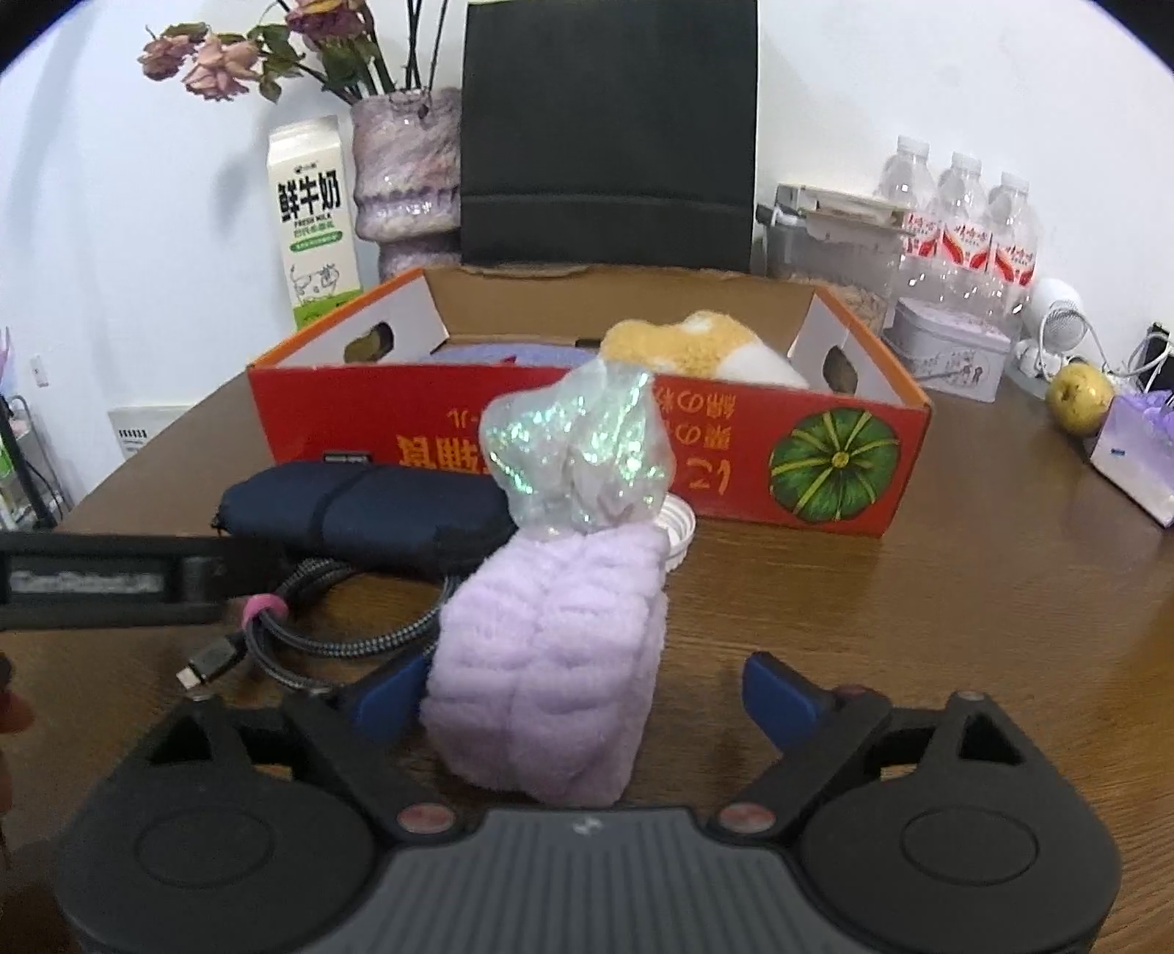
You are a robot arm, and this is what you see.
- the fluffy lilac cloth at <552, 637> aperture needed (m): 0.062
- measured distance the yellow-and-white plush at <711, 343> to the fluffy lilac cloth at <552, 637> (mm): 217
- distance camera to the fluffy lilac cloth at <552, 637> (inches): 5.6
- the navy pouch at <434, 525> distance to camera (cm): 18.6
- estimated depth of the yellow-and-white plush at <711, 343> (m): 0.293
